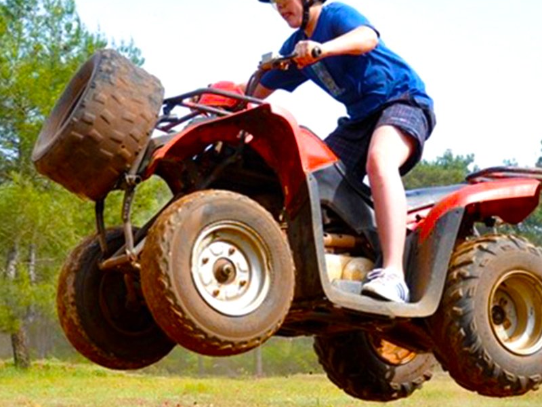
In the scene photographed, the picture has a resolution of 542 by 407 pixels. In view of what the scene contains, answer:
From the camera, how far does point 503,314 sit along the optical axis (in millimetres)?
6460

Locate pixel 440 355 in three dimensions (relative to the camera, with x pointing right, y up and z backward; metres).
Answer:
(1.08, -0.96, -6.22)

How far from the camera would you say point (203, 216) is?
16.3 ft

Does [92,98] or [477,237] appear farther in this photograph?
[477,237]

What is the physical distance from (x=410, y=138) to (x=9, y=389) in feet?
55.0

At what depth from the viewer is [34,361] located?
104 ft

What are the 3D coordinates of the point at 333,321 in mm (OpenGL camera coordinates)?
(384, -720, -6010)

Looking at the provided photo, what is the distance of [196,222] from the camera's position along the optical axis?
494 centimetres

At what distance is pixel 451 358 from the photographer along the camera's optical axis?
605cm

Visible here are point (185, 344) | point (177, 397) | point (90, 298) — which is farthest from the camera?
point (177, 397)

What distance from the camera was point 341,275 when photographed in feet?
19.6

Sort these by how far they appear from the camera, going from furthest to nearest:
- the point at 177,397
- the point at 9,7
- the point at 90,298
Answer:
the point at 9,7, the point at 177,397, the point at 90,298

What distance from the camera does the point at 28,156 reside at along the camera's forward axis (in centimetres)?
2745

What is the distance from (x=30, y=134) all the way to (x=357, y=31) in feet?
71.2

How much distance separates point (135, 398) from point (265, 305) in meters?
11.7

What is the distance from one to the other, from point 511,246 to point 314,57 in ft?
6.07

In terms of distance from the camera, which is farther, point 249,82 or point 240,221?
point 249,82

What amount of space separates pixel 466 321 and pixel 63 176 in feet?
8.41

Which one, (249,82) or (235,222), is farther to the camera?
(249,82)

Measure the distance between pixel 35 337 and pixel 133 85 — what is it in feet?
199

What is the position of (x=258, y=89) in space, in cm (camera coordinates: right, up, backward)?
(-9, 79, -675)

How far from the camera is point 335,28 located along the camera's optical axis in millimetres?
6046

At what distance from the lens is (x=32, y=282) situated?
89.6 ft
